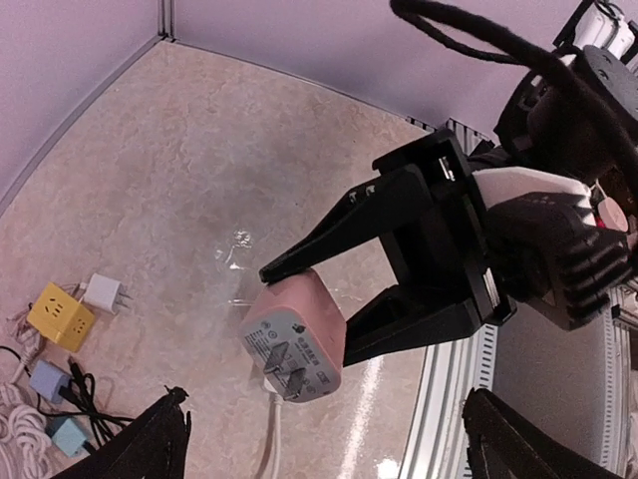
The distance between the camera and the spot at (264, 71) comes out to 69.0 centimeters.
The camera is separated from the spot at (159, 221) by 47.7 centimeters.
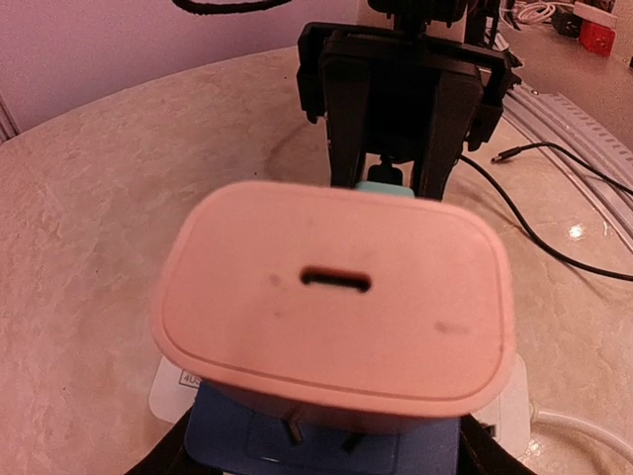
The distance between the camera and the spot at (343, 236) comes out to 4.1 centimeters.
The camera is separated from the spot at (485, 62) by 13.4 centimeters.
